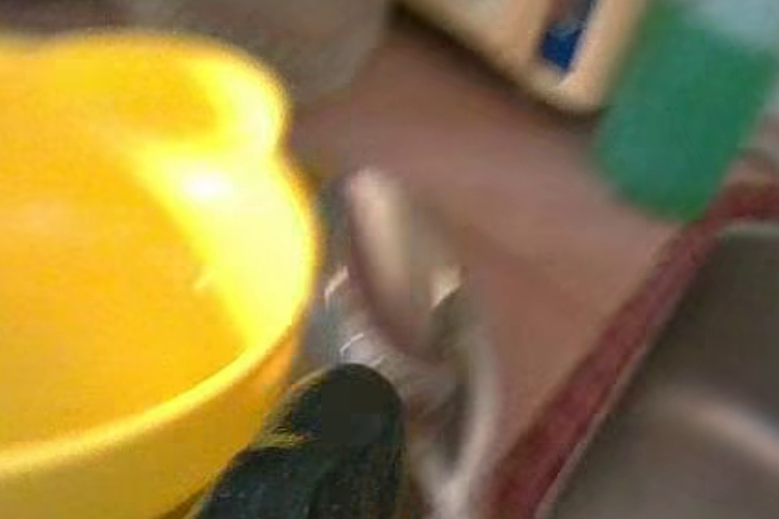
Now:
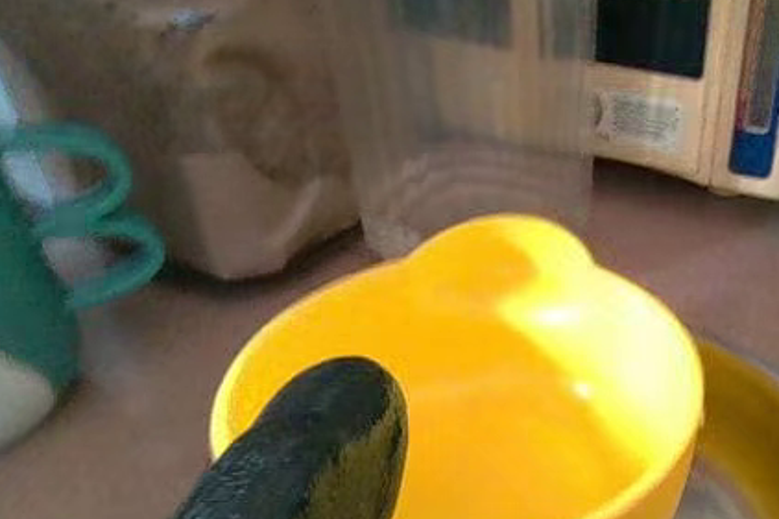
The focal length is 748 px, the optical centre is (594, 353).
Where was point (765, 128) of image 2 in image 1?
[575, 24]
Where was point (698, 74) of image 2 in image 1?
out of view
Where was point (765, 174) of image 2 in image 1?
[565, 73]
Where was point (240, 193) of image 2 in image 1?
out of view
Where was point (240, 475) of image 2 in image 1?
on the gripper
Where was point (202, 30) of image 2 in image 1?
out of view
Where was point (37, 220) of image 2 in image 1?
out of view
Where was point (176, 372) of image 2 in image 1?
out of view
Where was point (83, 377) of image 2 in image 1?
out of view
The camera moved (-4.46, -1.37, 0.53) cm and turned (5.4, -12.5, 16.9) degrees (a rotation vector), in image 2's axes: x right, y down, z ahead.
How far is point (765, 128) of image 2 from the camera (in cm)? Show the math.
Match in image 1: (575, 24)
Lens distortion: small
Without the rotation = (575, 24) rotated by (-5.4, 12.5, -16.9) degrees = (653, 98)
Parallax in x = 653 - 765 = -112 px
Pixels from centre = 653 - 594 = 59 px
Depth = (focal length * move right - pixels from centre * move ahead) / parallax = (748 * (-4.46) - 59 * 0.53) / (-112) = (-3336.08 - 31.27) / (-112) = -3367.35 / (-112) = 30.1 cm
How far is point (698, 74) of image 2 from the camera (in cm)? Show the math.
Match in image 1: out of view, so can't triangulate
Estimated depth ~ 29.4 cm
